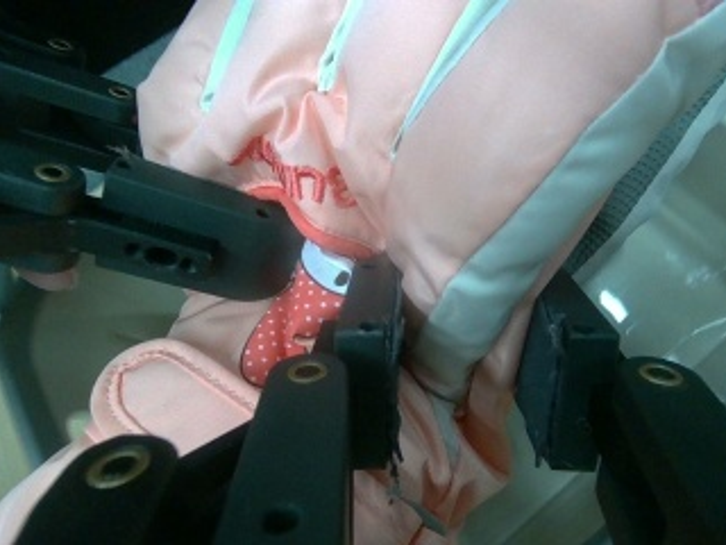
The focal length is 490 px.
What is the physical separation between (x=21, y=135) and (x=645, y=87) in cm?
13.4

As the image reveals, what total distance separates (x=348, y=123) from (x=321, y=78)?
0.053 feet

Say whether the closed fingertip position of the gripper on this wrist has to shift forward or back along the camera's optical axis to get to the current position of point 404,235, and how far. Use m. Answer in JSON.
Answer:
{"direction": "back", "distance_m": 0.025}

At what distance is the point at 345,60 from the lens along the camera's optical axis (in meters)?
0.085

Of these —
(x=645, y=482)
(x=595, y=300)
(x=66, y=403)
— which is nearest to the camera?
(x=645, y=482)

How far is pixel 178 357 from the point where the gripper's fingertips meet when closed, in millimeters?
67

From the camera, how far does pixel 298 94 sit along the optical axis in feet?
0.350

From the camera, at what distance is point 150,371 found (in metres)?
0.126

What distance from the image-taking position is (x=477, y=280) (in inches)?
3.06

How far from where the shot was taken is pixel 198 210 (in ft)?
0.332

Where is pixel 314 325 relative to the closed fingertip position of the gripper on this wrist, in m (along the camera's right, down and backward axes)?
(-0.030, 0.006, -0.010)

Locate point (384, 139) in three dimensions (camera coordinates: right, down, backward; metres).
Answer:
(0.004, -0.022, -0.083)

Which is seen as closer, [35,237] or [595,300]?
[35,237]

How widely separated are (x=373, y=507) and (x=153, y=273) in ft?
0.210

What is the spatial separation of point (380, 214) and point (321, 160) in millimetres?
16

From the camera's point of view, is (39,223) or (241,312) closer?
(39,223)

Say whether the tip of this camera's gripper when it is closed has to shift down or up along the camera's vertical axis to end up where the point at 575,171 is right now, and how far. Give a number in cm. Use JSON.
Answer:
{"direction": "up", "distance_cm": 2.0}

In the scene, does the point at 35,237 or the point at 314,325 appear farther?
the point at 314,325

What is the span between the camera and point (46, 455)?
0.163 metres

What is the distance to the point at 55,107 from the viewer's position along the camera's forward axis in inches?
4.97

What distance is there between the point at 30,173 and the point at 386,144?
0.195ft

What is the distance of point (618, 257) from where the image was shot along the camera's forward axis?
0.215 m

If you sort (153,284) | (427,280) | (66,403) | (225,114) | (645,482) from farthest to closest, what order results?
(153,284), (66,403), (225,114), (427,280), (645,482)

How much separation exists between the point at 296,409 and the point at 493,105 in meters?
0.049

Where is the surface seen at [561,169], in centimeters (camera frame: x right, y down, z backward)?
(2.7, -1.4, -6.5)

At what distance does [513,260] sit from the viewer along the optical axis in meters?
0.075

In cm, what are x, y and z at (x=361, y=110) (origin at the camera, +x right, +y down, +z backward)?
(0.0, -2.8, -8.4)
